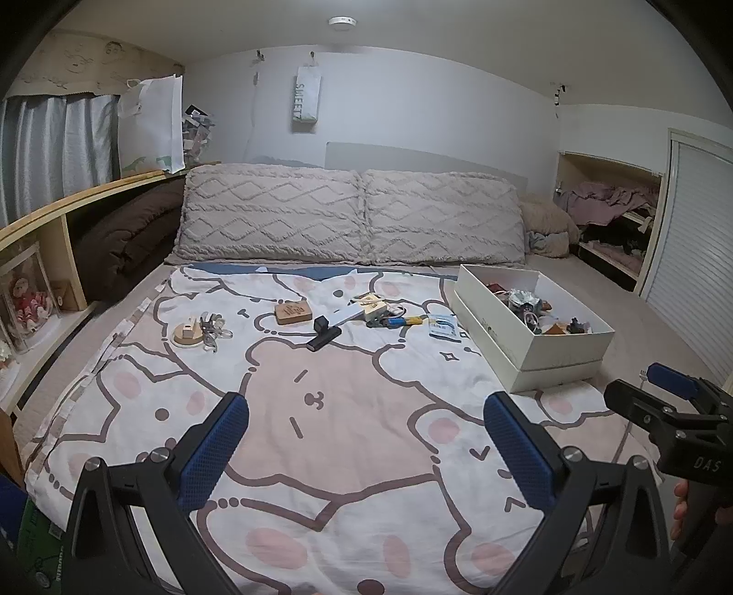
Q1. Estimate the camera's range to the surface at (446, 396). Tell me briefly.
A1. Looks like 40.9 cm.

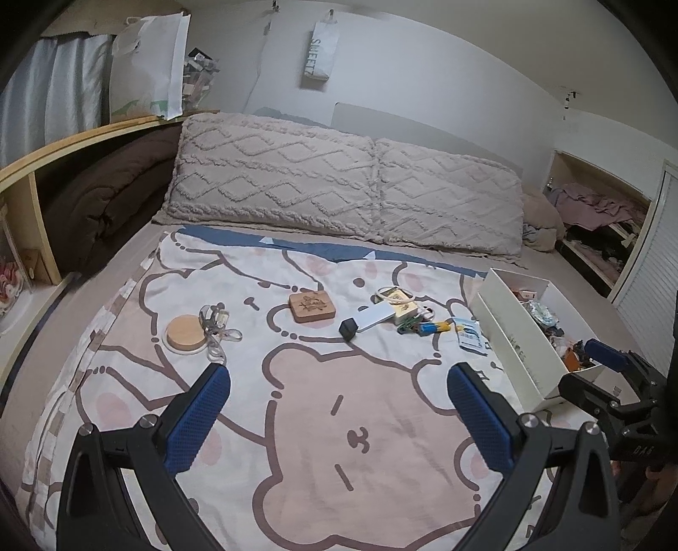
Q2. Estimate the camera's range to the surface at (428, 151). Tell me briefly.
A2. Looks like 82.2 cm.

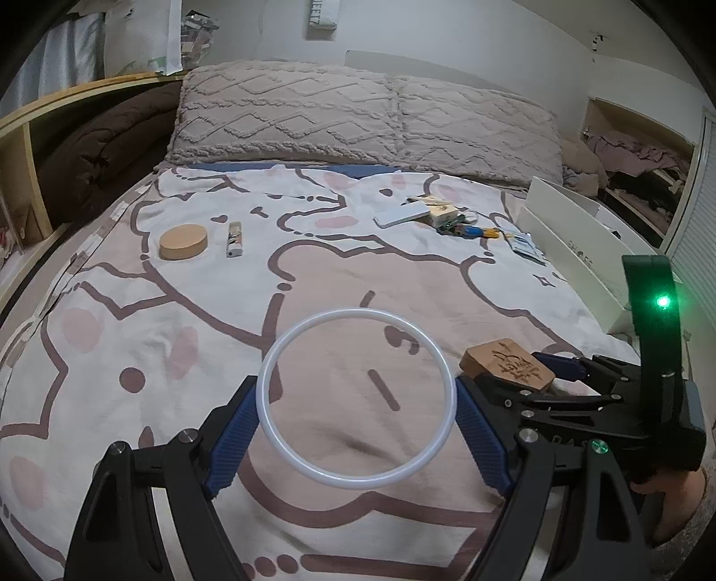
Q3. Estimate the camera's range to the surface at (476, 174). Tell me briefly.
A3. Looks like 70.0 cm.

